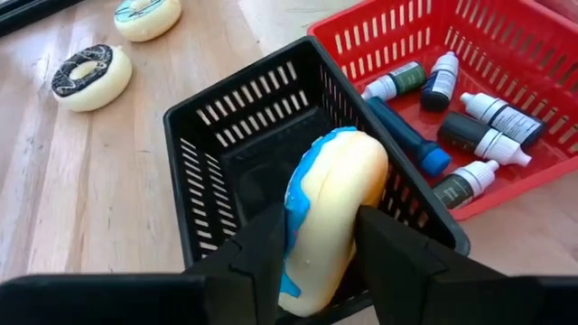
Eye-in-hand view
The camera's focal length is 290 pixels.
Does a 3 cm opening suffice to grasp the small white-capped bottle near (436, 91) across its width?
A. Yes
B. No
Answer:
A.
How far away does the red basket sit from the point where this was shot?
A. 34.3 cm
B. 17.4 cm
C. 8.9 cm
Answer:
B.
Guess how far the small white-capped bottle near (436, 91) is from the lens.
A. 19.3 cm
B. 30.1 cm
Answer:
A.
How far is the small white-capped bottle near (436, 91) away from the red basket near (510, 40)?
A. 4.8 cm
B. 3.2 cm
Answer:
A.
